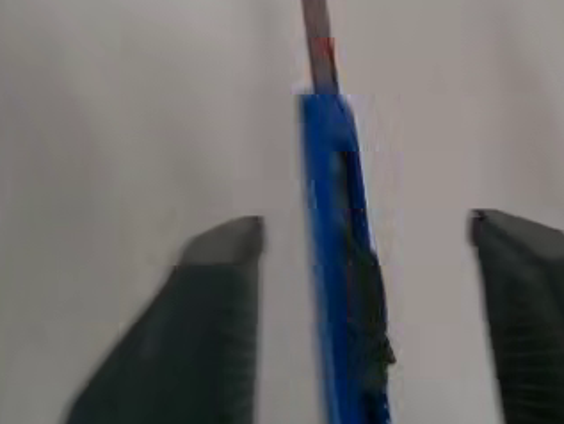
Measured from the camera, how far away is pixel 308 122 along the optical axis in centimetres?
12.2

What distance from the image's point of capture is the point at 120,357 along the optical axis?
71 mm

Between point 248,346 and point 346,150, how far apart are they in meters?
0.048

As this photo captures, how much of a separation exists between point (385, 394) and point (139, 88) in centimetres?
10.1

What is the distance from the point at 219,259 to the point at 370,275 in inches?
1.44

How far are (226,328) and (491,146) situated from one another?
3.75 inches

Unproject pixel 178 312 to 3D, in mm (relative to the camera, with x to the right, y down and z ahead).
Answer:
(-10, 10, 73)

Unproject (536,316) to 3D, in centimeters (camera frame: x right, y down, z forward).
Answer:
(2.7, 1.1, 7.4)

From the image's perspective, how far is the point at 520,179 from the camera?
0.144 m

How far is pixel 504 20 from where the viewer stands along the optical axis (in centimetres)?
15.8

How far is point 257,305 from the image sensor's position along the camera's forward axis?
9.2 centimetres

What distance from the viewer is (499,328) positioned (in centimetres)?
9.2

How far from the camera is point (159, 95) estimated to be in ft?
0.558

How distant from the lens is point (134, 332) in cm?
7.3

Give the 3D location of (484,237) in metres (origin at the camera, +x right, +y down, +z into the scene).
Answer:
(0.028, 0.004, 0.096)

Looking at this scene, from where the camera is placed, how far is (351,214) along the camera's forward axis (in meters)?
0.115

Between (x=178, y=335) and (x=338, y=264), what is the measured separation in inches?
1.80
